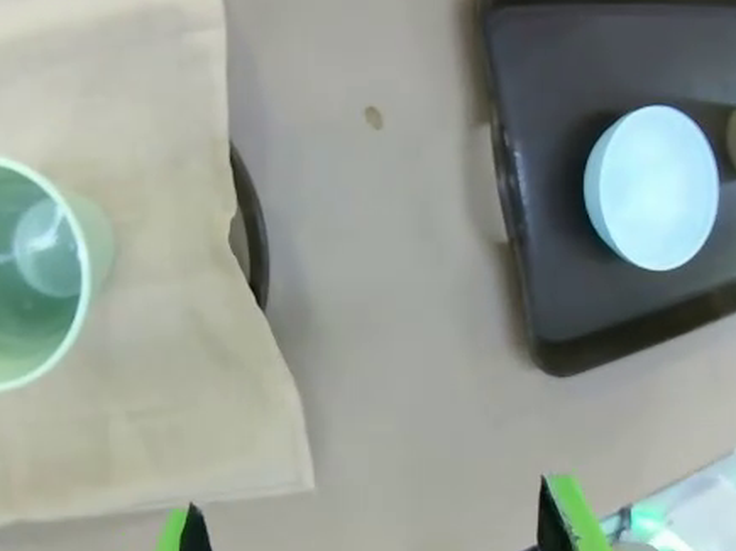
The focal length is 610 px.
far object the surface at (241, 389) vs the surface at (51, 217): surface at (241, 389)
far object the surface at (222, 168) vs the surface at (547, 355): surface at (547, 355)
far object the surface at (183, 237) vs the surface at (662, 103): surface at (662, 103)
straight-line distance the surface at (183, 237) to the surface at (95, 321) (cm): 8
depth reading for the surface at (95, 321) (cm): 35
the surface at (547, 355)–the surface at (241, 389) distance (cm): 22
